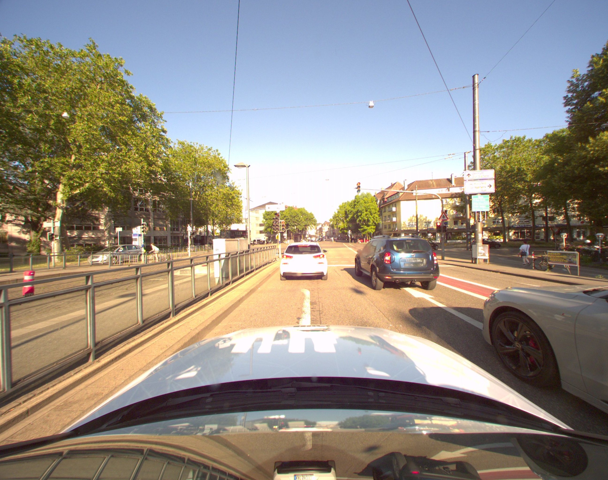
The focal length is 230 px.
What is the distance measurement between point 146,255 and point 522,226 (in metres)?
70.9

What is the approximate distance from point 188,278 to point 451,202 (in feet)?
207

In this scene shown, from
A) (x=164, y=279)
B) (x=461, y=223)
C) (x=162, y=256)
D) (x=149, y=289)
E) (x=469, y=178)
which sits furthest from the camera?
(x=461, y=223)

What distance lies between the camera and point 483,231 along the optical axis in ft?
179

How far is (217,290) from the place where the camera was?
19.9 ft

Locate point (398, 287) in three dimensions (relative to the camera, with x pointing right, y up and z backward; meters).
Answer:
(2.49, -1.32, -6.26)

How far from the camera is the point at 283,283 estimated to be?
8.02 meters

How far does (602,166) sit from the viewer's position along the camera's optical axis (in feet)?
55.0

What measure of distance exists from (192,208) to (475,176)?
47.1m

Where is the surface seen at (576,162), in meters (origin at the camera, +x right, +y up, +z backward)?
(20.83, 5.84, -17.67)

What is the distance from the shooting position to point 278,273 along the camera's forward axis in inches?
416

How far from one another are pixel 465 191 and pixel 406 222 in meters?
47.2

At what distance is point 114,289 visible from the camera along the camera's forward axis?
26.4ft

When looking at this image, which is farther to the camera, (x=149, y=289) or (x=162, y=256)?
(x=162, y=256)

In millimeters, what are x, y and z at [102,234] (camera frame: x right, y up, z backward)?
(-40351, 842, -44698)

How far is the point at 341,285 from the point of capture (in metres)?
7.37

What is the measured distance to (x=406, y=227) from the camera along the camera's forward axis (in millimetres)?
58926

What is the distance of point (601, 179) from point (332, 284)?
24101mm

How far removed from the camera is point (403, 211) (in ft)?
194

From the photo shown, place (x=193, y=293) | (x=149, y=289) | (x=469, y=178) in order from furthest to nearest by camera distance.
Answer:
1. (x=469, y=178)
2. (x=149, y=289)
3. (x=193, y=293)

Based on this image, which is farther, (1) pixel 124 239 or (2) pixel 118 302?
(1) pixel 124 239

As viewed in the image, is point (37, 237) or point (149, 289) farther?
point (37, 237)

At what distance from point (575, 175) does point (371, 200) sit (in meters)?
55.9
